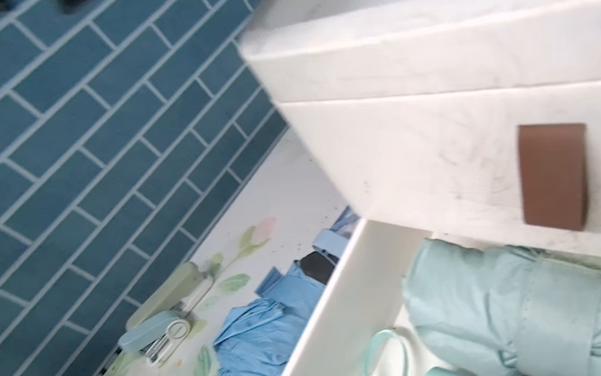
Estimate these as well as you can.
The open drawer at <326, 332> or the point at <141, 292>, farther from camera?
That's the point at <141, 292>.
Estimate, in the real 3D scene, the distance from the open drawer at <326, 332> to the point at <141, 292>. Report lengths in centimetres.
The distance is about 55.2 centimetres.
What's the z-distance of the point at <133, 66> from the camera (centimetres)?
Depth: 67.3 centimetres.
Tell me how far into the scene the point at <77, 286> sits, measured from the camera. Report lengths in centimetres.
64.2 centimetres.
